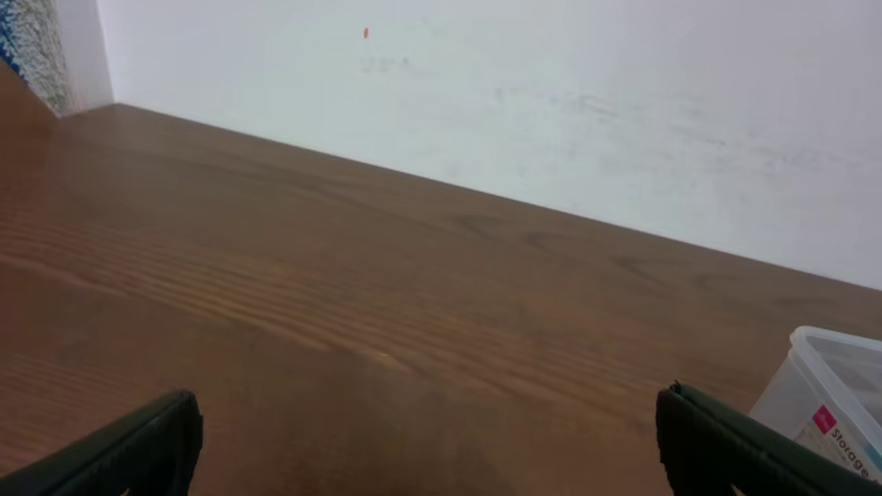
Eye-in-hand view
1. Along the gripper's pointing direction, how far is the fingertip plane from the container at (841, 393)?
11.3 centimeters
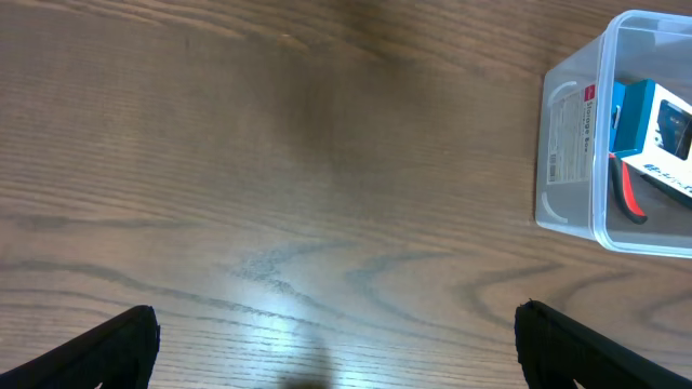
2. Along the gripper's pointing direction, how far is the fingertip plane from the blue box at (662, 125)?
24.6 centimeters
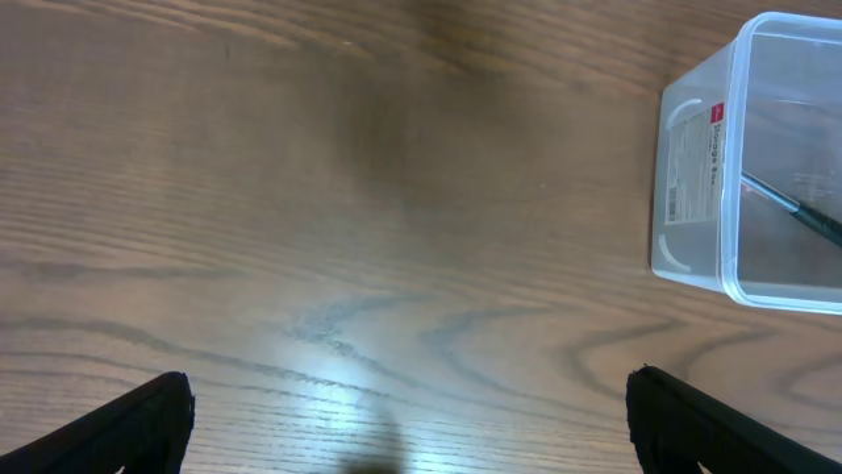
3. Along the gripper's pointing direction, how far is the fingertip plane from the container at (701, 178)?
21.1 centimeters
